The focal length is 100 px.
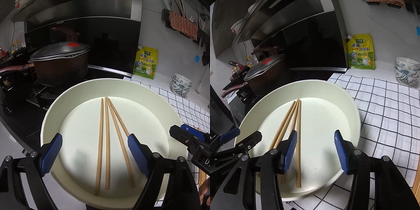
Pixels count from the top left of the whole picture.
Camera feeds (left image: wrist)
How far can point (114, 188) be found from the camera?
0.394 ft

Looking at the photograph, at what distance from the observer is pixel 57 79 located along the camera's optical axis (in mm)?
238

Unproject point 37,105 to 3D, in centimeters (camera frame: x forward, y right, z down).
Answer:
(27.5, -22.1, -0.1)

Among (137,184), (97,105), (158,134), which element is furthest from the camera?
(97,105)

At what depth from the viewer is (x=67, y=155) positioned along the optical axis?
0.156m

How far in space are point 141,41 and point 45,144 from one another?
57.7 centimetres

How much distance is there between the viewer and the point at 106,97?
282mm

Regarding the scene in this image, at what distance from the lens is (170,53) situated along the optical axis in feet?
1.321

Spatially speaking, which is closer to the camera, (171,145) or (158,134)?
(171,145)

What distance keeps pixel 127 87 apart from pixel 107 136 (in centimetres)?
15.4

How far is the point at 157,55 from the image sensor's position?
437 mm

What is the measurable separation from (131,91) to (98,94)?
96 mm

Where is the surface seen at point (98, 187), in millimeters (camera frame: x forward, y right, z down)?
(119, -7, 133)

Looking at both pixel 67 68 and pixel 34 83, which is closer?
pixel 67 68

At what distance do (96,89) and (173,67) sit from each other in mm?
489

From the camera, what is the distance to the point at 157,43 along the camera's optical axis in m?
0.400

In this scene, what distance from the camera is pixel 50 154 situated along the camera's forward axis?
7.1 centimetres
